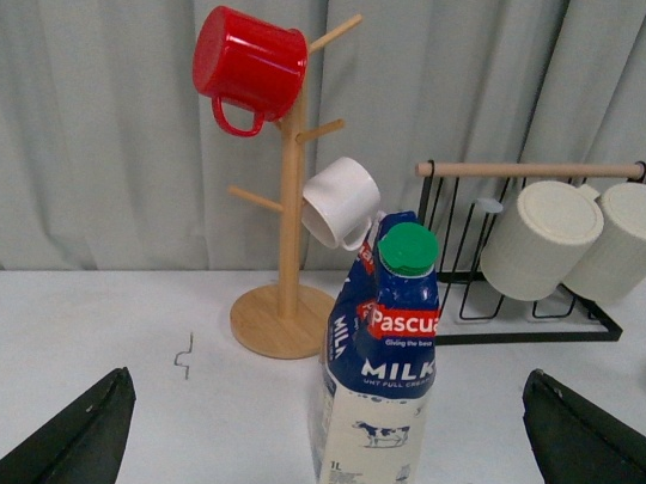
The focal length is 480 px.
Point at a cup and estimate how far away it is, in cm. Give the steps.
Pixel: (341, 196)
Edges: (320, 240), (358, 163)
Size in the image = sqrt((358 - 320)**2 + (240 - 163)**2) = 86 px
Actual size ~ 8.4 cm
Distance = focal length * actual size / size in the image = 480 * 8.4 / 86 = 46.9 cm
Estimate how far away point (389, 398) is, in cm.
29.2
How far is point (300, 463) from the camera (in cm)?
38.2
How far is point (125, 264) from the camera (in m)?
0.615
